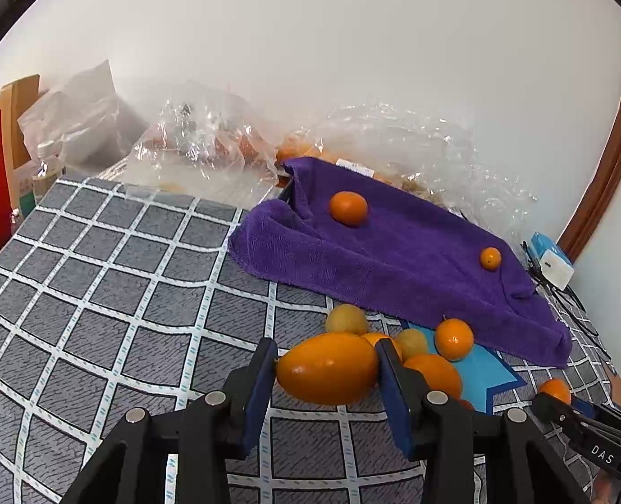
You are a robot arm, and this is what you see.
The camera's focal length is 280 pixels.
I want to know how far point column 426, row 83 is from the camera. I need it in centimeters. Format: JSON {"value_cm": 40}
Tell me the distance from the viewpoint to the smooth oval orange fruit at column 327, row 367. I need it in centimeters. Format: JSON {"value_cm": 9}
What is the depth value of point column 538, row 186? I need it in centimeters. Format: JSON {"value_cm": 47}
